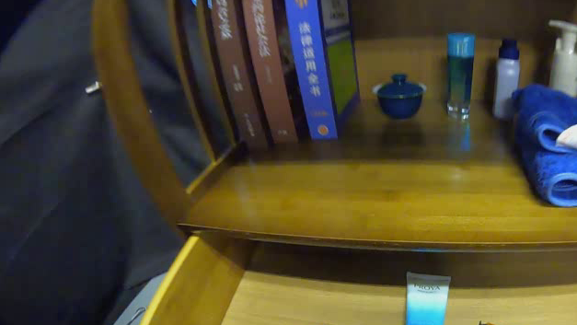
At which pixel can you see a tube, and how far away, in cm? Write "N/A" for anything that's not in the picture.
(425, 320), 22.5 centimeters
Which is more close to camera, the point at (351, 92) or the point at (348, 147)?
point at (348, 147)
